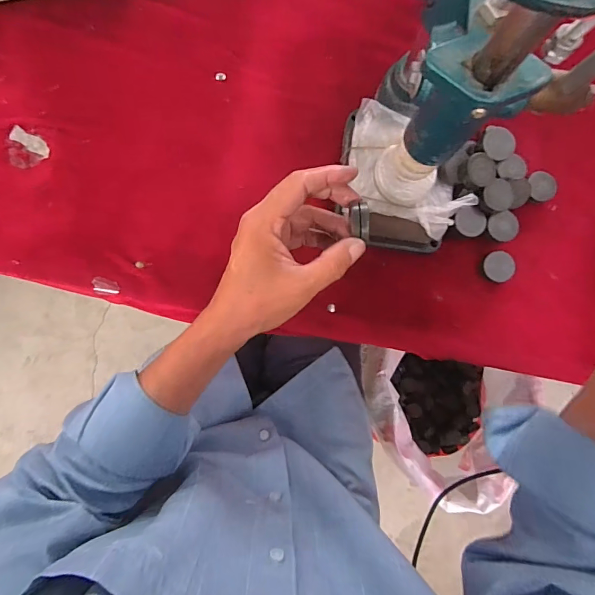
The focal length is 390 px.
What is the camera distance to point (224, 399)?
494mm

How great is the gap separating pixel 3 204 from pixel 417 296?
0.445 m

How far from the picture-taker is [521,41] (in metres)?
0.187

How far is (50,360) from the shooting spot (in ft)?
3.611

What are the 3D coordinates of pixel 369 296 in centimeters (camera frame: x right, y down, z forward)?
(7.9, -0.2, 42.7)

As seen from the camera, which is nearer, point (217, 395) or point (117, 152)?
point (117, 152)

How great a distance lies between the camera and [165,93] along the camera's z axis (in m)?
0.427

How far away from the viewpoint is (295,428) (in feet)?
1.695

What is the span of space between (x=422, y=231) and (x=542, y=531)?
0.862 ft

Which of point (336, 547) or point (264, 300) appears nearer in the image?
point (264, 300)

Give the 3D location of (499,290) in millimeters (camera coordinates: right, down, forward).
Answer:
(214, -8, 418)

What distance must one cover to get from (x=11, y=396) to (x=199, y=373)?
1.048 m

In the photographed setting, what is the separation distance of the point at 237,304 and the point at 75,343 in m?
1.011

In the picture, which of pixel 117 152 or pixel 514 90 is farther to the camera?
pixel 117 152

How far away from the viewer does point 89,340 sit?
110.6 cm

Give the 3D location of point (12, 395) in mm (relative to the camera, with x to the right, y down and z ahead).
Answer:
(-766, 261, 1072)

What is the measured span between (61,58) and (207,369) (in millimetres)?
385

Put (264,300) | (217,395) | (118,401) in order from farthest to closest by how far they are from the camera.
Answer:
(217,395), (118,401), (264,300)

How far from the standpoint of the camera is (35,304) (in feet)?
3.640

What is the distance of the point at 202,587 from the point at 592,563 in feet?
0.835

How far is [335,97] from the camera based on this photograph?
421 millimetres

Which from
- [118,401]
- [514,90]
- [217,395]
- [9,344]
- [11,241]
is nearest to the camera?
[514,90]

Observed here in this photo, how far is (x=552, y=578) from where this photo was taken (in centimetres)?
26.7
